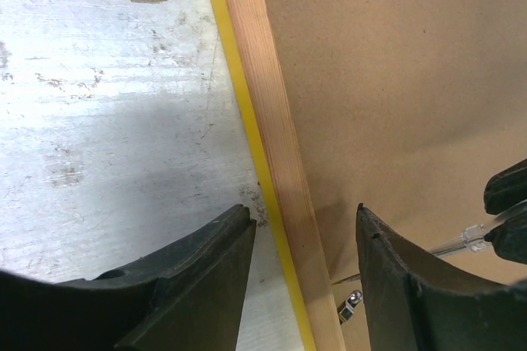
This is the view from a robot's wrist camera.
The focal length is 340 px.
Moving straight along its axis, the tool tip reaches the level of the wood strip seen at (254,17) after 5.2 cm.
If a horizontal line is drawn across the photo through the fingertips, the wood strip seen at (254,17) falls above it.
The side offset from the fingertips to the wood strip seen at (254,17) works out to 1.9 cm left.
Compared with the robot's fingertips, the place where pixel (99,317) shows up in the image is lower.
